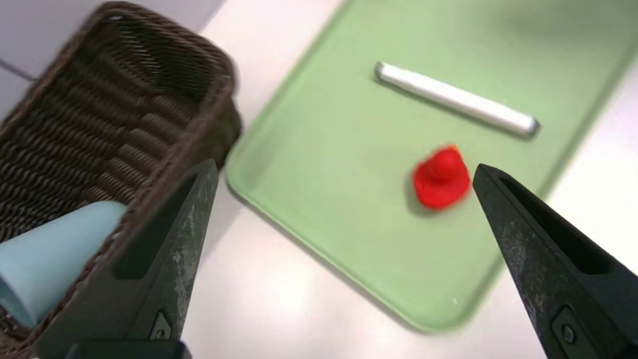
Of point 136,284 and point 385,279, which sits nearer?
point 136,284

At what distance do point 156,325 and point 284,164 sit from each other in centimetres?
28.3

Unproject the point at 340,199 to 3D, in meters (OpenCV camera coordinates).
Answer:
(0.020, 0.019, 0.321)

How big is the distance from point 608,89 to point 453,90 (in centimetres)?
12.0

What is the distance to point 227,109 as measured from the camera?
30.5cm

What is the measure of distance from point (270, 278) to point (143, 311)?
0.26 metres

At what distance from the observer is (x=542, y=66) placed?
0.30 metres

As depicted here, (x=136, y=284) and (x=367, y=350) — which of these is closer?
(x=136, y=284)

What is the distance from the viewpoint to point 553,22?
310 mm

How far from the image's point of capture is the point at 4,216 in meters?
0.35

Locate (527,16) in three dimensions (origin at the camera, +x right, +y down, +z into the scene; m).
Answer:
(0.194, -0.152, 0.319)

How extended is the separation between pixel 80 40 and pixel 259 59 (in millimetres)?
177

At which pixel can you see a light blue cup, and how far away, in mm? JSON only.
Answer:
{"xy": [44, 252], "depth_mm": 267}

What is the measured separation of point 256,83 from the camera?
39.7 centimetres

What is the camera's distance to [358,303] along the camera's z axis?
0.29 metres

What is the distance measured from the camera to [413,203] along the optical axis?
30.0 centimetres

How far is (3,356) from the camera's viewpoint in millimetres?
262

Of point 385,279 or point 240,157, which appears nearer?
point 385,279
